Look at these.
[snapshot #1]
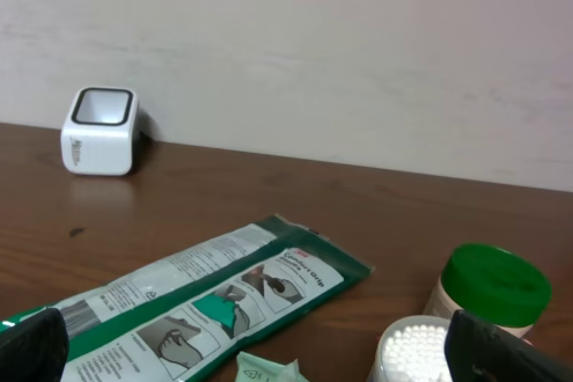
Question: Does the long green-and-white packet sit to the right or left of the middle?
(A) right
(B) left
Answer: B

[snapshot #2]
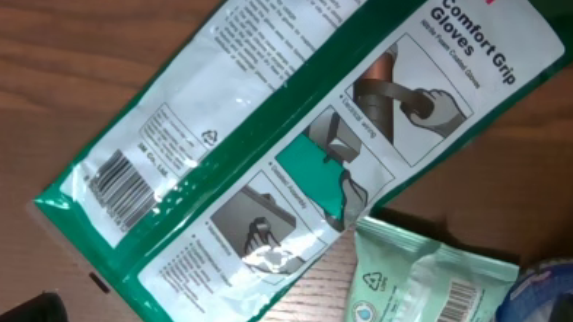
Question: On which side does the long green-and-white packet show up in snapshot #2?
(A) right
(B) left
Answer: A

